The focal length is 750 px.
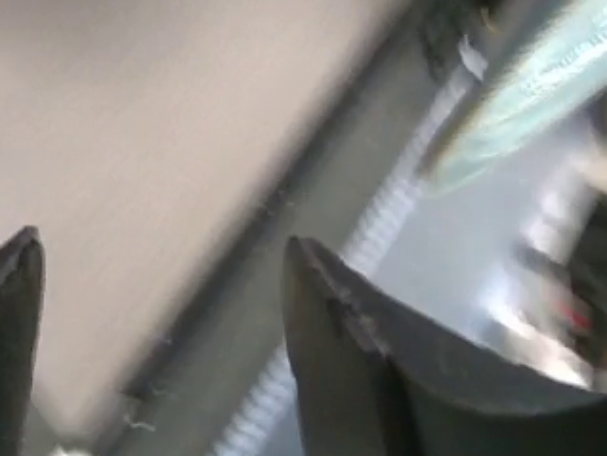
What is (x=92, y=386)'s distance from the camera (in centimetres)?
38.9

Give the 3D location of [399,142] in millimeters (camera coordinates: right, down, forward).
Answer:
(72, -66, 584)

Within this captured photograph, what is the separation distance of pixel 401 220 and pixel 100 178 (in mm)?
326

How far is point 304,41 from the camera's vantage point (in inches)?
17.60

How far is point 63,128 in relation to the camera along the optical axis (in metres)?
0.321

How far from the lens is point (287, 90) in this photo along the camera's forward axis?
0.449m

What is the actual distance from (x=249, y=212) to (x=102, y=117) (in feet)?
0.457

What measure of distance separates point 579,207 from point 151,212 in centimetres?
78.9

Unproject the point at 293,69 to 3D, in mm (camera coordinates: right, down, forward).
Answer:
(-7, -95, 447)

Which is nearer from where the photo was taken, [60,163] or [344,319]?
[344,319]

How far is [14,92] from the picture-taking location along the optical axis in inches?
11.53

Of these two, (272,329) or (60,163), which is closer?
(60,163)

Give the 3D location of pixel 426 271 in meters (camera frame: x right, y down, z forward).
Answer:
(0.107, 0.037, 0.699)

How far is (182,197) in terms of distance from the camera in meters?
0.401

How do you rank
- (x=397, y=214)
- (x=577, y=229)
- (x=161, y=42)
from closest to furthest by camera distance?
(x=161, y=42)
(x=397, y=214)
(x=577, y=229)

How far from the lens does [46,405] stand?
36.5cm

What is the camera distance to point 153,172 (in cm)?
37.6

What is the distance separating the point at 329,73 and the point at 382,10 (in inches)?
2.64

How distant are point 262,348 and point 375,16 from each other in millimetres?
234

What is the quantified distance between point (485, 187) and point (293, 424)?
0.315 m

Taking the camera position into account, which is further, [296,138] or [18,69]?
[296,138]

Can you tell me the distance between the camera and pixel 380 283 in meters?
0.628

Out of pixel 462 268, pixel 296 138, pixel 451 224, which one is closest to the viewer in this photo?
pixel 296 138
